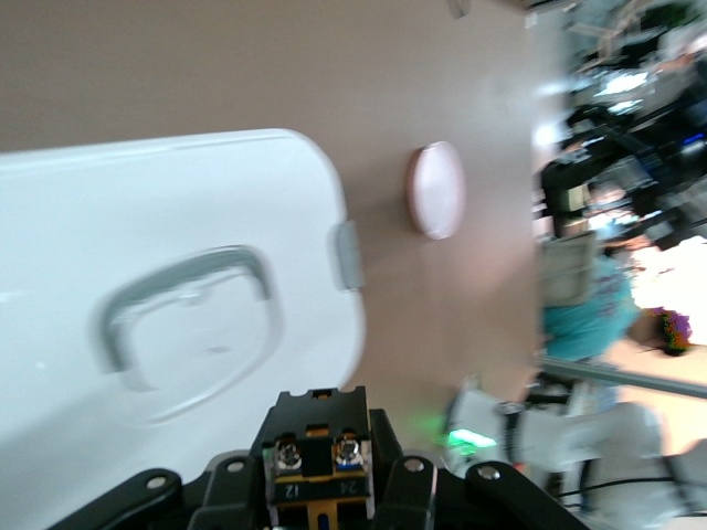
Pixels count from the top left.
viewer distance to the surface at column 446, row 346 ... 90.5 centimeters
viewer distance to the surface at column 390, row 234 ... 71.9 centimeters
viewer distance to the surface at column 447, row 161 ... 85.8 centimeters
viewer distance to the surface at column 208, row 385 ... 30.1 centimeters
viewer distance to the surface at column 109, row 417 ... 24.6 centimeters
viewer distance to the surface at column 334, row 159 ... 59.9 centimeters
